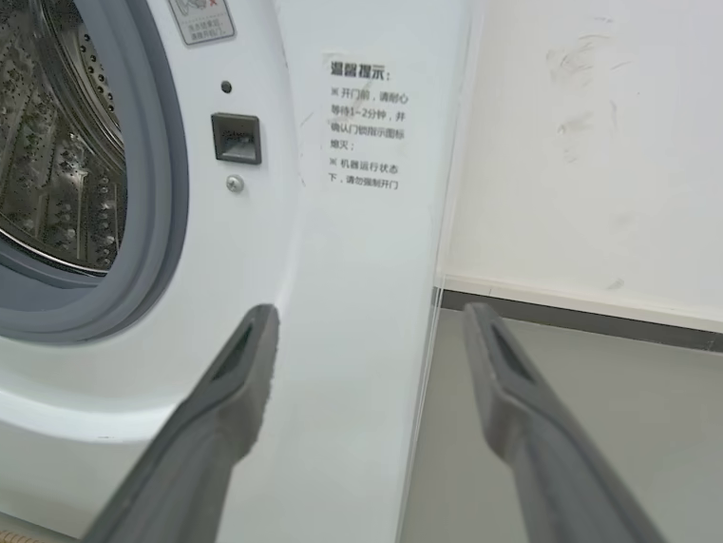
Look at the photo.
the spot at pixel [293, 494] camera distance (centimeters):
33.0
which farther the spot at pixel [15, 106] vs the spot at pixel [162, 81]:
spot at pixel [15, 106]
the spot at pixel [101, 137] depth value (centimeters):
67.5
